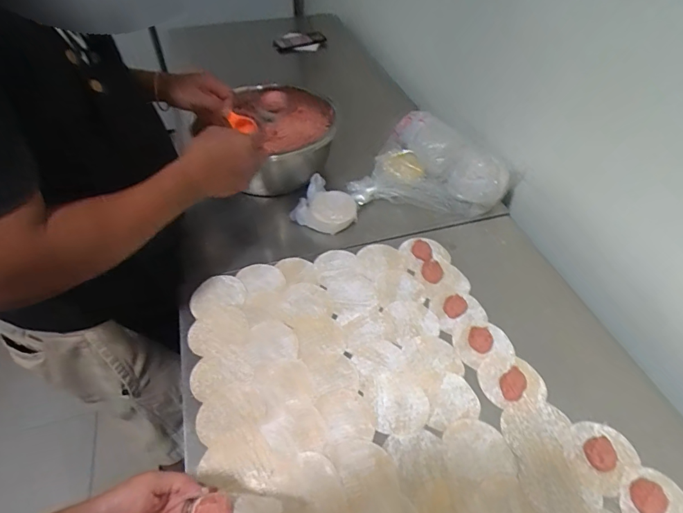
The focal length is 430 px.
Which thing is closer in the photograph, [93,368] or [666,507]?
[666,507]

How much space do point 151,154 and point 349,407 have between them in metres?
0.615

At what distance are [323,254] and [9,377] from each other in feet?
4.667

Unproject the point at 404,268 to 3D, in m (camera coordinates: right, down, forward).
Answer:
(0.105, 0.020, 0.719)

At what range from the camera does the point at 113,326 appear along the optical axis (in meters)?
0.676

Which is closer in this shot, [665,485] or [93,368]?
[665,485]

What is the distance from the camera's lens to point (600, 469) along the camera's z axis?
0.492m

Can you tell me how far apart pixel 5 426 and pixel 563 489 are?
1825 millimetres

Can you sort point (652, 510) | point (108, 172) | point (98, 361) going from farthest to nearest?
point (108, 172)
point (98, 361)
point (652, 510)

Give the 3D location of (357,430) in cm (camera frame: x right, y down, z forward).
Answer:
(1.9, 21.6, 53.3)

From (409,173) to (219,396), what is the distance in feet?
1.642

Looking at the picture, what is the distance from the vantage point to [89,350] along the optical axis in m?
0.669

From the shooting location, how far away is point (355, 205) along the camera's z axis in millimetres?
773

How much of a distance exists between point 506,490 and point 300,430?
246 millimetres

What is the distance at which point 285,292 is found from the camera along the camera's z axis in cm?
68.5

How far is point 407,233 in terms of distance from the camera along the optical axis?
0.793 m

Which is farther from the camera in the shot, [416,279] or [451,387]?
[416,279]

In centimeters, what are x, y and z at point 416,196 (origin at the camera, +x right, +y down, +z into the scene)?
(14.2, -11.3, 80.9)

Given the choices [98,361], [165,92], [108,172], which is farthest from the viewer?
[108,172]

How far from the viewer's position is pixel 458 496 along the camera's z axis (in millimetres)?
480

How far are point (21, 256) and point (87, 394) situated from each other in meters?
0.431

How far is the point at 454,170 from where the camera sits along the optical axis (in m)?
0.829

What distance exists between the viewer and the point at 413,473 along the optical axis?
1.633 feet
